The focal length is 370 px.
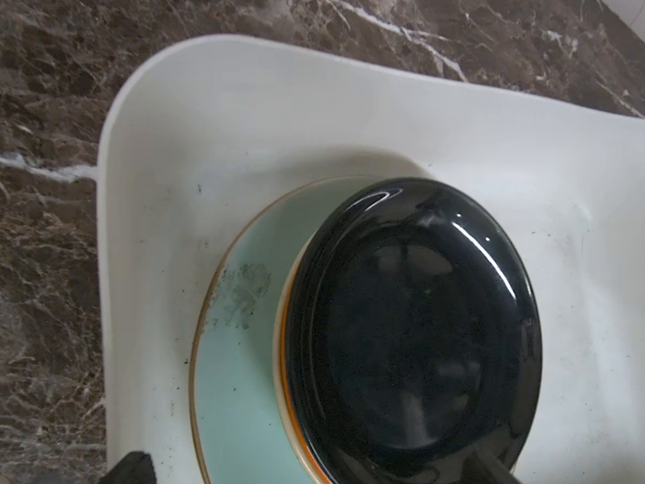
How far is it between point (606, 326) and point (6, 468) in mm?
387

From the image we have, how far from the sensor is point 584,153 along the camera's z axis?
10.95 inches

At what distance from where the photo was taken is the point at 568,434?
0.263 meters

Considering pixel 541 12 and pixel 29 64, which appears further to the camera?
pixel 541 12

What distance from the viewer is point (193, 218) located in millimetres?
190

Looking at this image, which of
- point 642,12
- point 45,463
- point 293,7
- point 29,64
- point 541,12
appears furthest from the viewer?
point 642,12

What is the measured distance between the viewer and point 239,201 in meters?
0.202

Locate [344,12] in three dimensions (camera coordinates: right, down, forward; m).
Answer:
(0.014, -0.147, 0.264)

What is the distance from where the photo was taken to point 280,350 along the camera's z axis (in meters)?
0.145

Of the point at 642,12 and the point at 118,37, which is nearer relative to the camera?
the point at 118,37

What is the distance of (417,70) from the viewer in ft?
0.923

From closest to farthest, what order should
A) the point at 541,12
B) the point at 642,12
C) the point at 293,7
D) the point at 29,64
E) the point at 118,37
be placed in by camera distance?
the point at 29,64 < the point at 118,37 < the point at 293,7 < the point at 541,12 < the point at 642,12

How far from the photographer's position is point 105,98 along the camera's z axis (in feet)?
0.614

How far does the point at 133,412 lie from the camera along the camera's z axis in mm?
159

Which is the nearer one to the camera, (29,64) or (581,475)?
(29,64)

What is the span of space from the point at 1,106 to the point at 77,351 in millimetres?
112

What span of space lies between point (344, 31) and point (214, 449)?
0.824 feet

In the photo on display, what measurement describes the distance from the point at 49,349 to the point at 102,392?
28mm

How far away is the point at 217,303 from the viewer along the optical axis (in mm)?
163

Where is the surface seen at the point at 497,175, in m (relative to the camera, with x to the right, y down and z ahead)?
(0.127, -0.044, 0.278)

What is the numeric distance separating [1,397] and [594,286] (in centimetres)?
38.5

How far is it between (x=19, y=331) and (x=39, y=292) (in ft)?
0.055

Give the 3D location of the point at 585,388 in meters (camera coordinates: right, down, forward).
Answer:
(0.197, 0.104, 0.279)
